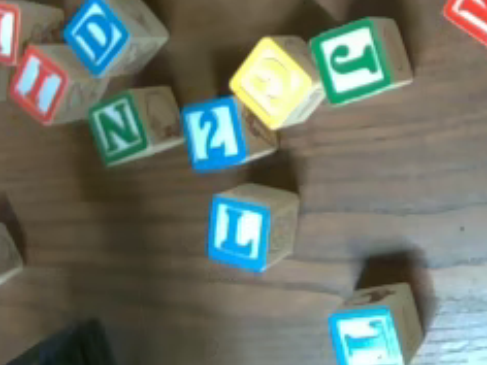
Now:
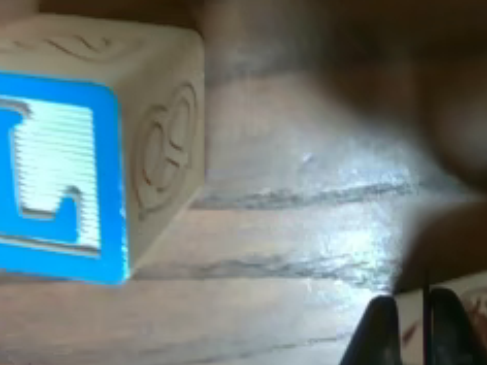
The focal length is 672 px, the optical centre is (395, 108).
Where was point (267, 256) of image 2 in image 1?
[313, 283]
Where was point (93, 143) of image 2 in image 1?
[262, 227]
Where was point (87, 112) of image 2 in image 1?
[262, 218]
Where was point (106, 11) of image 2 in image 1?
[271, 184]
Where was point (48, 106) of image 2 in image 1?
[251, 214]
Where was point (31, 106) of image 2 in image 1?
[247, 214]
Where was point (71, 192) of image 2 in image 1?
[252, 241]
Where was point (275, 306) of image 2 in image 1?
[314, 305]
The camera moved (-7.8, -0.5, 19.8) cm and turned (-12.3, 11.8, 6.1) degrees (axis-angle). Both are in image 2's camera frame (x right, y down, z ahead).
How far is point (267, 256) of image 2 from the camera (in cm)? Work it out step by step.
In image 1: (313, 283)
Lens distortion: small
With the camera's turn undone = (313, 283) rotated by (12.3, -11.8, -6.1) degrees = (184, 154)
Shift in y = 154 - 256 = -102 px
Pixels from centre = 154 - 108 = 46 px
Depth = (focal length * move down - pixels from centre * move ahead) / shift = (672 * (-0.5) - 46 * 19.8) / (-102) = (-336 - 910.8) / (-102) = -1246.8 / (-102) = 12.2 cm
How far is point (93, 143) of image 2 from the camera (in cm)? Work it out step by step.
In image 1: (262, 227)
Lens distortion: small
With the camera's turn undone = (262, 227) rotated by (12.3, -11.8, -6.1) degrees = (120, 106)
Shift in y = 106 - 143 = -37 px
Pixels from centre = 106 - 108 = -2 px
Depth = (focal length * move down - pixels from centre * move ahead) / shift = (672 * (-0.5) - (-2) * 19.8) / (-37) = (-336 - (-39.6)) / (-37) = -296.4 / (-37) = 8.0 cm
